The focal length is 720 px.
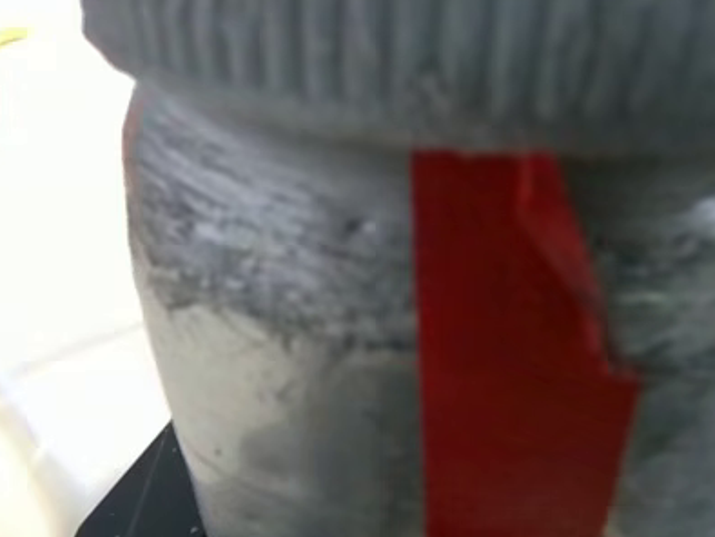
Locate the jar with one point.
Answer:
[487,443]

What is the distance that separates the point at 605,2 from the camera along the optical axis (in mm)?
42

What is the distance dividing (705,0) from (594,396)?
0.027 metres

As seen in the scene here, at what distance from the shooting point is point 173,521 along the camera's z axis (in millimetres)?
63

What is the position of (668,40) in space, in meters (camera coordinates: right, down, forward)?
(0.019, -0.014, 0.043)

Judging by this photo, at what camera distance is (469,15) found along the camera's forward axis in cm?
4.3

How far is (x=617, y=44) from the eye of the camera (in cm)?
4.3

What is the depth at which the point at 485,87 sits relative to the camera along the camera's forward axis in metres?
0.045

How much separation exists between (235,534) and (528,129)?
0.125 ft

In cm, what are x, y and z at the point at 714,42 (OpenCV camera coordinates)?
(2.1, -1.4, 4.3)

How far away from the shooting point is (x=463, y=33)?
4.3 centimetres

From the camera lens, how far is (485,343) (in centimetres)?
5.0

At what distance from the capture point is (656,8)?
1.67 inches

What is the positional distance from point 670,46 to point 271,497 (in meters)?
0.040
